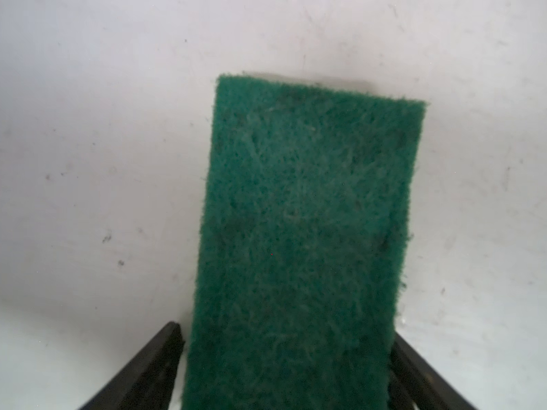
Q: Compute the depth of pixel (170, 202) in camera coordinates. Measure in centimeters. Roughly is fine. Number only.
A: 9
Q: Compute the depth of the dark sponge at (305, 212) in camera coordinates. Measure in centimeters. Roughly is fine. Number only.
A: 8
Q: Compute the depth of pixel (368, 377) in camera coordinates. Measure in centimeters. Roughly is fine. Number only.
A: 8
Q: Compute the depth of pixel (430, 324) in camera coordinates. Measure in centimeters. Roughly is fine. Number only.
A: 10
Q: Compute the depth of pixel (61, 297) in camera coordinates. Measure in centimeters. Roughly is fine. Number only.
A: 10
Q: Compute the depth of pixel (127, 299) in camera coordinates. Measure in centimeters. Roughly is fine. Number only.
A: 10
